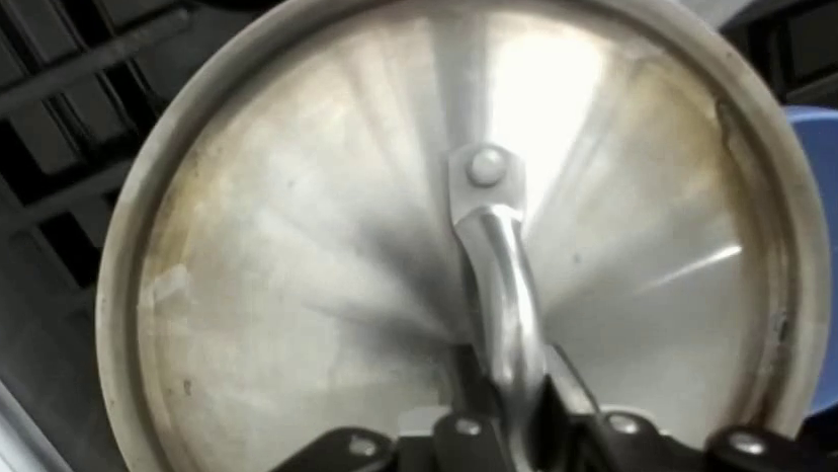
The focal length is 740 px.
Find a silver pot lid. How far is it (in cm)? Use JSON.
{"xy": [286, 320], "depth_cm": 18.8}
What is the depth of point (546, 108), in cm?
17.7
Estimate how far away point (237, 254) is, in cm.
18.7
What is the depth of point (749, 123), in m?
0.180
